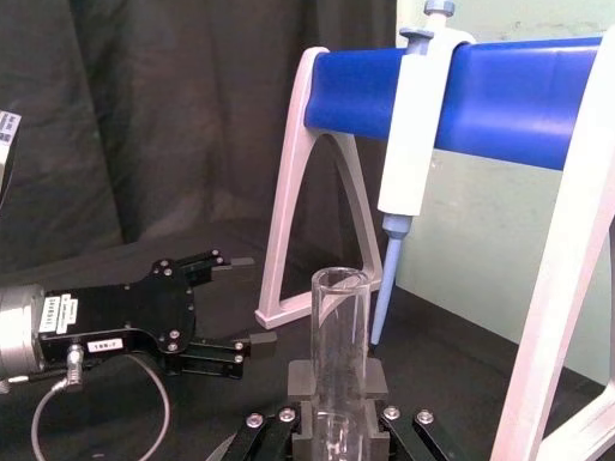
> farther from camera: the surface at [80, 105] or the surface at [459, 343]?
surface at [80, 105]
> Please report the distance between the lens and the upright test tube at [341, 357]. Answer in cm. No need to be exact. Leave out the unit.
14
> Which has more distance from the camera: the surface at [343, 455] or the surface at [568, 85]?
surface at [568, 85]
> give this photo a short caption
robot grippers in a lab setup
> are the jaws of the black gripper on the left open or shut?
they're open, with nothing between them.
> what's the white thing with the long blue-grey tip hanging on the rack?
it's a pipette.
